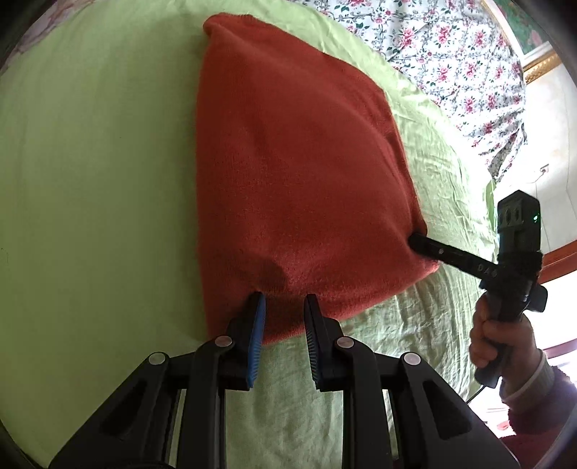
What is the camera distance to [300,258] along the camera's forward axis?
0.416 feet

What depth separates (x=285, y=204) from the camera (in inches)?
5.06

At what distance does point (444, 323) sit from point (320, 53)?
0.38 m

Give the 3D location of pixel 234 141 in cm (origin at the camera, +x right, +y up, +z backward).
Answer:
(-2.9, 6.0, -12.0)

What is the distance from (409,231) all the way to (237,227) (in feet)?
0.56

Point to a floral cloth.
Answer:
(451, 54)

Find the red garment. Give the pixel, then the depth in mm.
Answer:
(299, 173), 138 mm

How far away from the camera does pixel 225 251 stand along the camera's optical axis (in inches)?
4.31

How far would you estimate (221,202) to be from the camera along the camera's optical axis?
0.369ft

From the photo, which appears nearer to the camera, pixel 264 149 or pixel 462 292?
pixel 264 149

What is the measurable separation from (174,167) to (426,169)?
390 millimetres

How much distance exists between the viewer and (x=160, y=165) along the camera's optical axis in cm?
12.3

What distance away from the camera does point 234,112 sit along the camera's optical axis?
122 mm

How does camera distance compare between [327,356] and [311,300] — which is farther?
[311,300]

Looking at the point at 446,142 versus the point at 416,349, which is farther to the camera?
the point at 446,142

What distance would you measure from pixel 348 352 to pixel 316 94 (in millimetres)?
195

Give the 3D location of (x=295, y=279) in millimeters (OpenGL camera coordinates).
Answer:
(6, -20, -124)

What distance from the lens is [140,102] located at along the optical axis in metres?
0.12

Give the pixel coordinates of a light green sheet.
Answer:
(90, 180)

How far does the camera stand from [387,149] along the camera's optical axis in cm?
21.3
